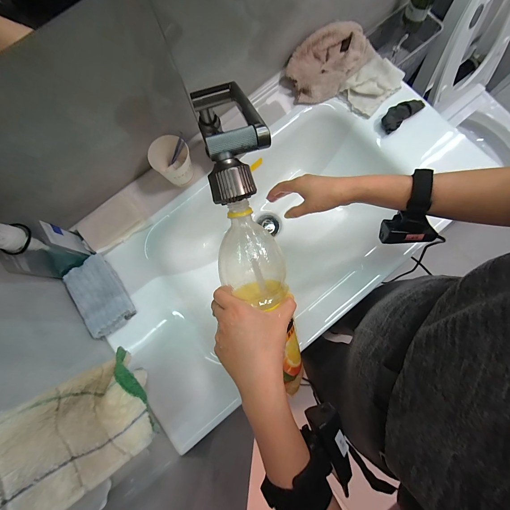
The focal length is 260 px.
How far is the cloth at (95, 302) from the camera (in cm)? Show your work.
Edges: (84, 260), (120, 328)
True size ≈ 14.3 cm
Size in pixels = √((120 - 84)² + (328 - 260)²) = 77 px
Distance = focal length × true size / size in pixels = 260 × 14.3 / 77 = 48.3 cm
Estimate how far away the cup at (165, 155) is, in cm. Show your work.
Edges: (173, 134), (174, 185)
True size ≈ 9.7 cm
Size in pixels = √((174 - 173)² + (185 - 134)²) = 51 px
Distance = focal length × true size / size in pixels = 260 × 9.7 / 51 = 49.5 cm
